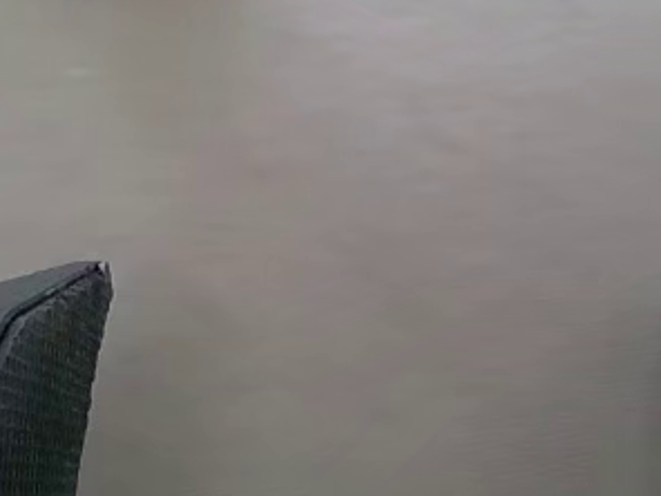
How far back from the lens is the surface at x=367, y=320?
About 10.9 cm.
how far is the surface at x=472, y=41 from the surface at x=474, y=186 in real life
Estimated: 3.1 cm.
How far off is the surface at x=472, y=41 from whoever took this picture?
Its depth is about 14.0 cm.
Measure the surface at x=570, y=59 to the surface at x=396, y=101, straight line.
Estimated: 2.8 cm.
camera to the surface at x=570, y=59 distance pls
That's 13.6 cm.
